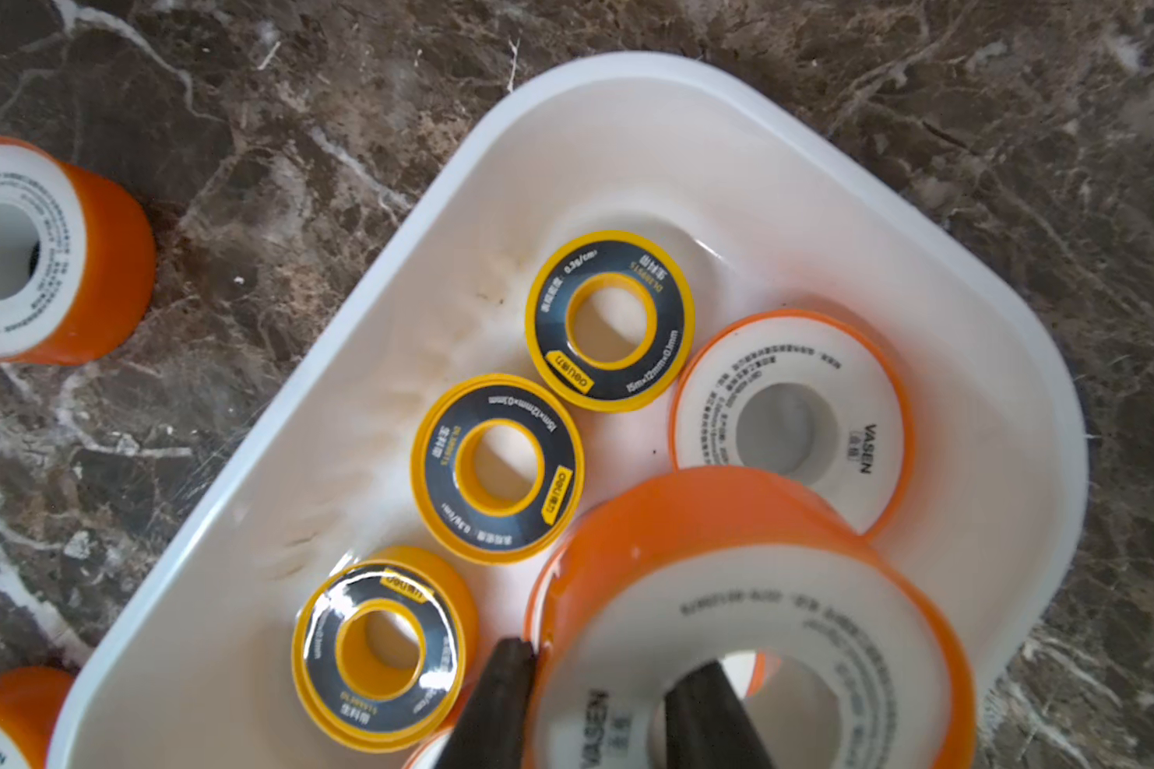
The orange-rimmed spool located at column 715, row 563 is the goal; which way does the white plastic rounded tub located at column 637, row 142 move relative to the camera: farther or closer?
closer

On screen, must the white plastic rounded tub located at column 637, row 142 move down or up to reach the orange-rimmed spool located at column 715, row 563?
down

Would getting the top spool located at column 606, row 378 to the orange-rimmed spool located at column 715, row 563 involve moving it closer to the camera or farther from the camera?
closer

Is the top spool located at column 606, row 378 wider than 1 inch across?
Yep.

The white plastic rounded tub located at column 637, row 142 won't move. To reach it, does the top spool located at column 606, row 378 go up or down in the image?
up

